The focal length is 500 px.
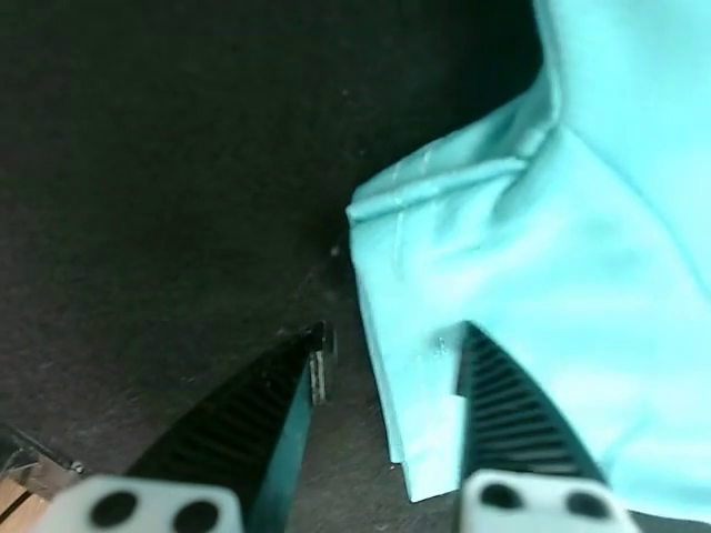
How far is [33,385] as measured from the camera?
16.9 centimetres

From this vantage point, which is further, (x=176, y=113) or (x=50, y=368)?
(x=50, y=368)

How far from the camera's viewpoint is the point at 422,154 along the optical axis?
103mm

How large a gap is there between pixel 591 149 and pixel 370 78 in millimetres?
46

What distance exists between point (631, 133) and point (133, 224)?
11.2cm

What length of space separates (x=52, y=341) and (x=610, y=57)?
0.165m

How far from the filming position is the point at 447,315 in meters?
0.126

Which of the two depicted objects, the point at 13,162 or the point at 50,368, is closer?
the point at 13,162

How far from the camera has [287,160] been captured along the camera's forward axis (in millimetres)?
108

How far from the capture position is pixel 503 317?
12.4 cm

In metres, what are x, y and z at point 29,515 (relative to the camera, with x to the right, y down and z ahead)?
(-0.162, 0.118, 0.235)

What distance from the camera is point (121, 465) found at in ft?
0.644

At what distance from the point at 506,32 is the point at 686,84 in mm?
34

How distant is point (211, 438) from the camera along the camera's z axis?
0.090 m

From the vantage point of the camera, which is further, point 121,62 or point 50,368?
point 50,368

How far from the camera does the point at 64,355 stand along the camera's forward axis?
0.157 metres

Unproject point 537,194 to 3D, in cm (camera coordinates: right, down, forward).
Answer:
(3.4, -1.5, 10.4)

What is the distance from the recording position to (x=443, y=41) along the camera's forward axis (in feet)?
0.294

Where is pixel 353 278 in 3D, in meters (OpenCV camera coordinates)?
(-0.004, 0.003, 0.125)

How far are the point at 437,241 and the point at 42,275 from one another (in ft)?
0.351

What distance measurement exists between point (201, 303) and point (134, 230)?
0.085 ft
